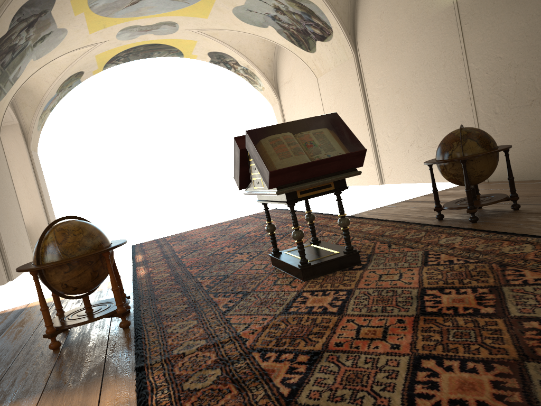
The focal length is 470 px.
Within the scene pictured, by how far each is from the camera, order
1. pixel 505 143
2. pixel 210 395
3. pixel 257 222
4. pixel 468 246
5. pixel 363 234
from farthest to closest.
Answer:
pixel 257 222
pixel 505 143
pixel 363 234
pixel 468 246
pixel 210 395

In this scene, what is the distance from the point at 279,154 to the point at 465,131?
3273 millimetres

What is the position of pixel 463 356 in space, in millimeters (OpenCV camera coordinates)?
(1262, 941, 3071)

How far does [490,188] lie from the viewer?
9653mm

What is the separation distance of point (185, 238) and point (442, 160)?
7.59 m

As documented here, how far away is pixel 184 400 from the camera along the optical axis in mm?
3334

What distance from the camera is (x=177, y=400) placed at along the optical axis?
335cm

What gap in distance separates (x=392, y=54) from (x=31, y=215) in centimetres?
1511

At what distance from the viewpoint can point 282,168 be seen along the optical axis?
17.3 ft

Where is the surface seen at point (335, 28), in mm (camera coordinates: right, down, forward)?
(2040, -5735, 14644)

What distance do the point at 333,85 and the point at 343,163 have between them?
11.8 meters

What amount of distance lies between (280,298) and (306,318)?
0.83 meters

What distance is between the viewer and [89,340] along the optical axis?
5.41 meters

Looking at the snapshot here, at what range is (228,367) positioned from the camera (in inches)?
147

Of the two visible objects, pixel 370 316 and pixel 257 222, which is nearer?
pixel 370 316

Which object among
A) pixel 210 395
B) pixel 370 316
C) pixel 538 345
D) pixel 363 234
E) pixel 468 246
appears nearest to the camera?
pixel 538 345

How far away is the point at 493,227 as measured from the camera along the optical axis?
21.0 feet

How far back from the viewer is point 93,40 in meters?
17.1

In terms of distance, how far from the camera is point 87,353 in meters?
4.93

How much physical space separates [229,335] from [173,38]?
1772 cm

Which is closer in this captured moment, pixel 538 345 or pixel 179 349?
pixel 538 345

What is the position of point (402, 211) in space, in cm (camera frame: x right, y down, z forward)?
(261, -1, 924)

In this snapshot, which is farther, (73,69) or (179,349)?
(73,69)
